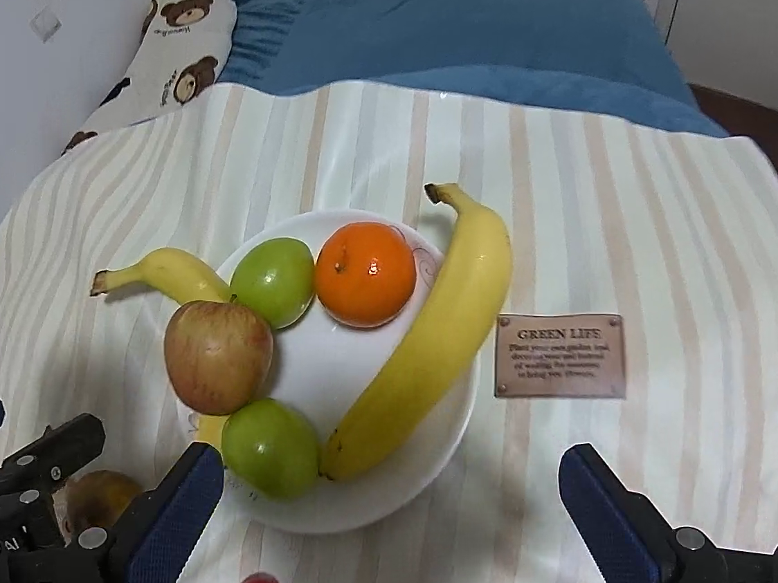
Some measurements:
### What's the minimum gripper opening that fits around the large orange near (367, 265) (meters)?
0.057 meters

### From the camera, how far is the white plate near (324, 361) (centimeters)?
26.7 centimeters

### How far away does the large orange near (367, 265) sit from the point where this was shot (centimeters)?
23.1 centimeters

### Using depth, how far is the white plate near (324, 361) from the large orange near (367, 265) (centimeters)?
7.1 centimeters

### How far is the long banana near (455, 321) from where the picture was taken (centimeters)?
20.6 centimeters

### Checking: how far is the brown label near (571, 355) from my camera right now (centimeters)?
21.3 centimeters

